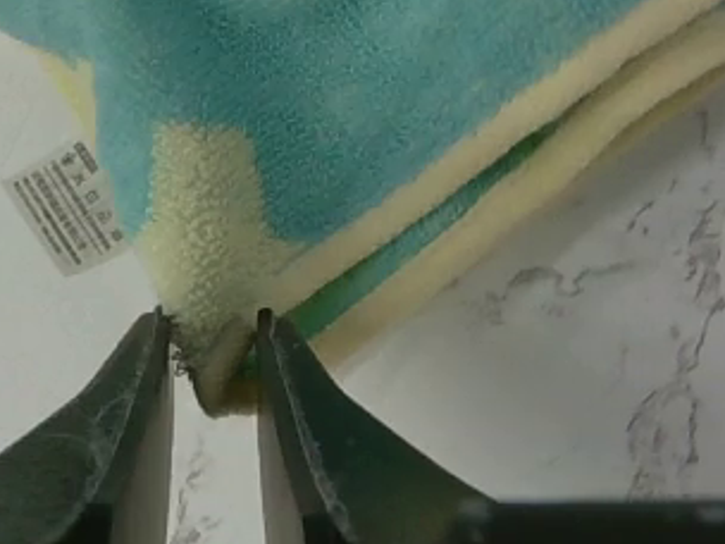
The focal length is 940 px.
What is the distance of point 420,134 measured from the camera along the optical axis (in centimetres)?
14.6

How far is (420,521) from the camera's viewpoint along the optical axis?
7.5 cm

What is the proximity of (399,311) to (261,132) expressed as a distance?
0.037 metres

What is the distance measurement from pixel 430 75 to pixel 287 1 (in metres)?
0.028

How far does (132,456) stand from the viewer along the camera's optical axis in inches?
3.67

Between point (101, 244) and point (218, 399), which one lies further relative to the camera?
point (101, 244)

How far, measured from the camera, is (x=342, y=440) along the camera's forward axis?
0.096m

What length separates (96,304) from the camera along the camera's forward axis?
0.687 feet

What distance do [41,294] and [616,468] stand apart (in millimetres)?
131

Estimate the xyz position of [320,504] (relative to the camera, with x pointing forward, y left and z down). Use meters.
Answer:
(0.079, 0.004, 0.019)

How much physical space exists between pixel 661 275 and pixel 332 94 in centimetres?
6.3

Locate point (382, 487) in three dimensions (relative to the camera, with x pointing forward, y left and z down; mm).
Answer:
(84, -2, 19)

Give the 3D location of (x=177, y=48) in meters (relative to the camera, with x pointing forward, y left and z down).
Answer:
(0.149, 0.030, -0.037)

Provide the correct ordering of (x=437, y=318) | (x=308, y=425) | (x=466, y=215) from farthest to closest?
(x=437, y=318) > (x=466, y=215) > (x=308, y=425)

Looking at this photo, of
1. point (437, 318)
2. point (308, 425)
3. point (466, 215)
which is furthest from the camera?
point (437, 318)

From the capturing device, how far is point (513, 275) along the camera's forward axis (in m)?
0.173

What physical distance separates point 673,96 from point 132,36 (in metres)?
0.085

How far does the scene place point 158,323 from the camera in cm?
14.0

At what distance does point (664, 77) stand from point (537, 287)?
0.154ft

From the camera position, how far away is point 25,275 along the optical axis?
0.217 meters

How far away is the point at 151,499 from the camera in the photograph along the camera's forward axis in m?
0.117

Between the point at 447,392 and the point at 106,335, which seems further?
the point at 106,335

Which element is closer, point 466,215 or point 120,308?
point 466,215
